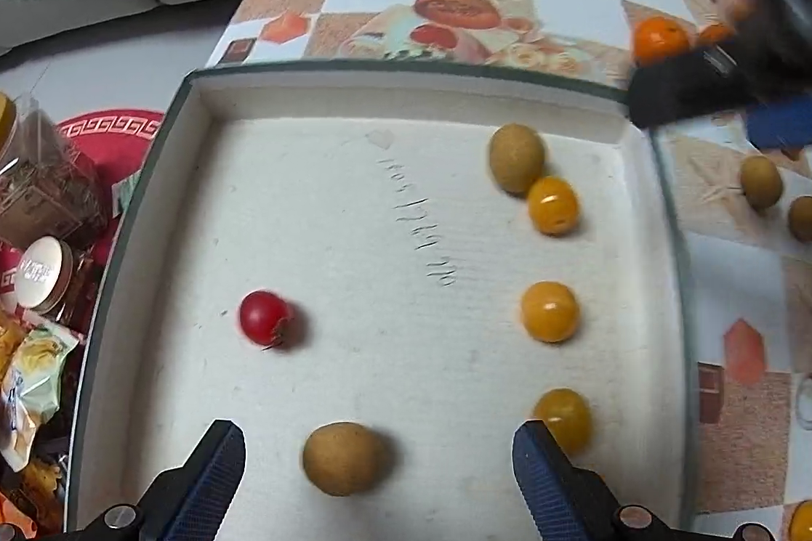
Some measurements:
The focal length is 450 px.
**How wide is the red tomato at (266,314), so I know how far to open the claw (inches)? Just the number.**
0.7

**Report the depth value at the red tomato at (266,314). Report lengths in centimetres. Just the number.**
15.4

